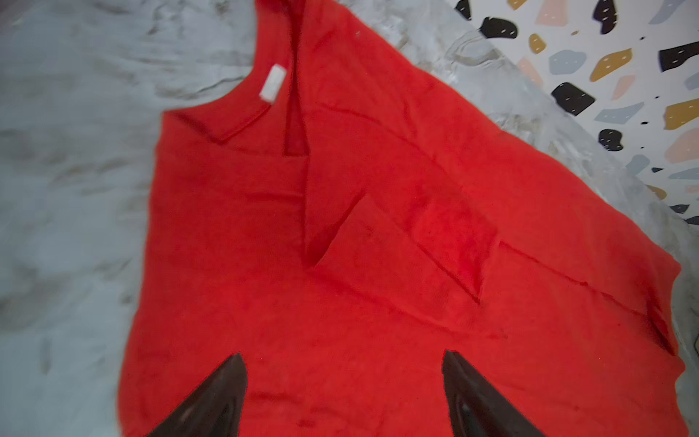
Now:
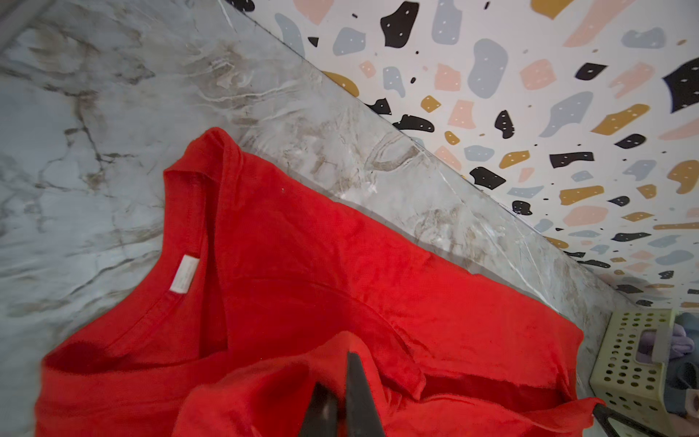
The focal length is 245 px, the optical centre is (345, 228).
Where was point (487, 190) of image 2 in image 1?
[570, 115]
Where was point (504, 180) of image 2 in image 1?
[592, 100]
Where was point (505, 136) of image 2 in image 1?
[603, 30]
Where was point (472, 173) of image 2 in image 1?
[554, 92]
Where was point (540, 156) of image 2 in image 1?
[646, 54]
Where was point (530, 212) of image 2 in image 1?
[620, 146]
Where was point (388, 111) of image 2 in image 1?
[468, 16]
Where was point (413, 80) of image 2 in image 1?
out of view
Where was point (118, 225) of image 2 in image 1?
[236, 48]
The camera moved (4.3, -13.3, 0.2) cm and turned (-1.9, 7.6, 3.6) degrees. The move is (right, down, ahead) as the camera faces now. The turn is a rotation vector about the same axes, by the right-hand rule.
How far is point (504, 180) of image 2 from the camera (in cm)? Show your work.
Match in image 1: (592, 100)
Lens distortion: small, but non-square pixels can throw off triangulation
Depth by eye ≈ 38.4 cm
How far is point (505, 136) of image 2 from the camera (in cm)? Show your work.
Match in image 1: (603, 30)
Lens distortion: small, but non-square pixels can throw off triangulation
Depth by eye ≈ 31.3 cm
